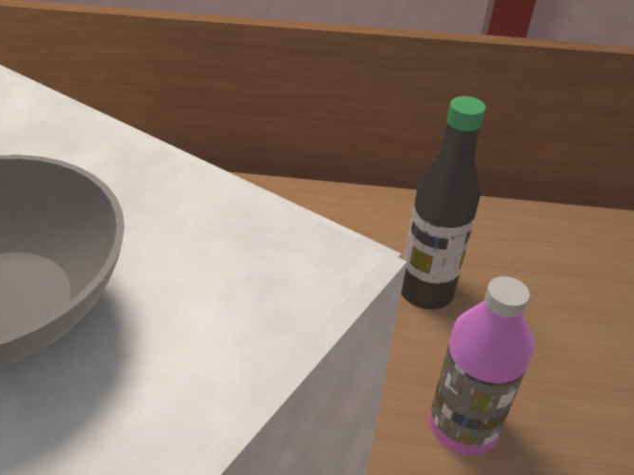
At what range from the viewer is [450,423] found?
1.988ft

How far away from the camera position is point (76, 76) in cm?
88.5

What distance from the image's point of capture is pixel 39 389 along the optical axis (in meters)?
0.26

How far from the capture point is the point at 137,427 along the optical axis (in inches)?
9.75

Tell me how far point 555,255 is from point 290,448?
0.61 metres

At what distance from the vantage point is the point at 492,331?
0.54 m

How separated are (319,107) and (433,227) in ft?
0.91

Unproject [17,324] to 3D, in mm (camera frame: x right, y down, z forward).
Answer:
(-119, 35, 274)

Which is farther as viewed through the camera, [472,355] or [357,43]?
[357,43]

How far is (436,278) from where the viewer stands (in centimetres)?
71.9

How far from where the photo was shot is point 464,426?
59.8 cm

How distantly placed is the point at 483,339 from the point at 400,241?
298 millimetres

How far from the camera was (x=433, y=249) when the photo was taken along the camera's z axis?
694 mm

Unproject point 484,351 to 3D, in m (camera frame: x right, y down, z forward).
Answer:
(0.127, 0.087, 0.542)

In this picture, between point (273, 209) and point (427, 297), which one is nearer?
point (273, 209)

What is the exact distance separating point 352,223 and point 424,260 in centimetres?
15.9

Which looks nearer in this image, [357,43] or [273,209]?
[273,209]

